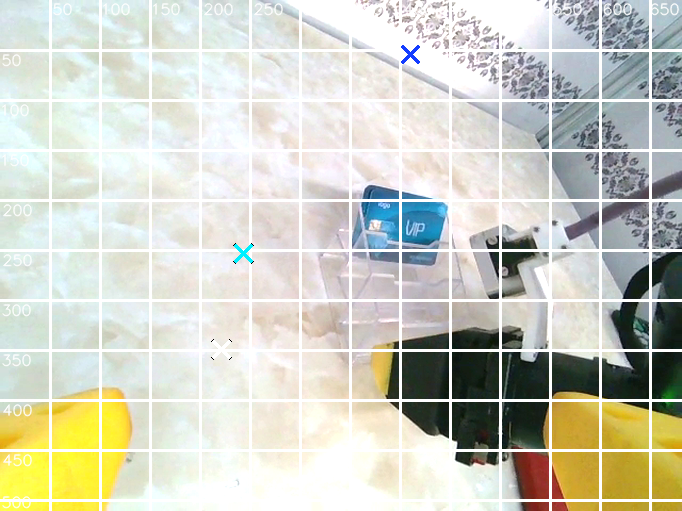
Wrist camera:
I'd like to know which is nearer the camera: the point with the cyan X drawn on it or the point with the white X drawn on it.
point with the white X drawn on it

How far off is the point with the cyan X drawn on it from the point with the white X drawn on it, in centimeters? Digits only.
7.7

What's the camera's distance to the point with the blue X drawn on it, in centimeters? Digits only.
66.5

